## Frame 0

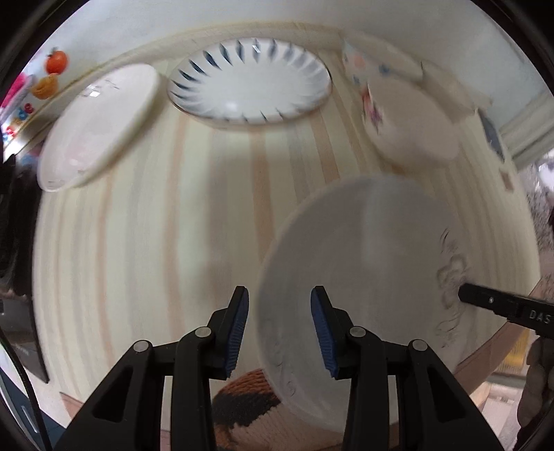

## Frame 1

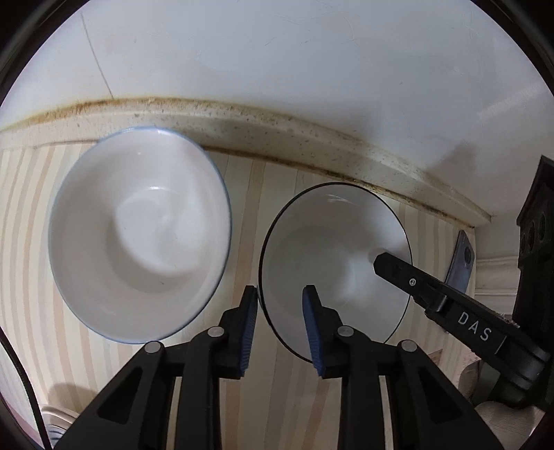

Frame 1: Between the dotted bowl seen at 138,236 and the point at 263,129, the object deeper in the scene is the point at 263,129.
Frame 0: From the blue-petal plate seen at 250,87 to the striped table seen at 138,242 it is 0.187 metres.
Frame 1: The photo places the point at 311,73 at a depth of 0.122 metres.
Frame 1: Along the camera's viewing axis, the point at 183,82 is 0.131 metres out.
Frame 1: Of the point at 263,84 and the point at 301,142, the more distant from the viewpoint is the point at 301,142.
